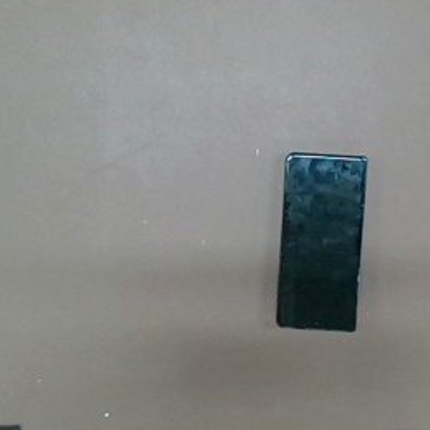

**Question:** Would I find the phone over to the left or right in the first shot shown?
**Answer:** right

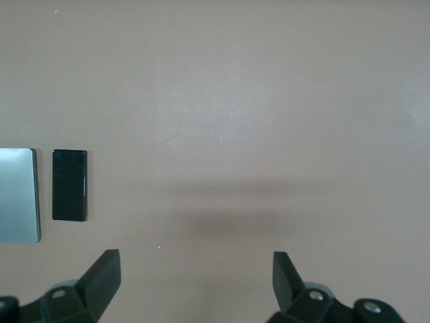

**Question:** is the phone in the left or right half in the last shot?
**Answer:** left

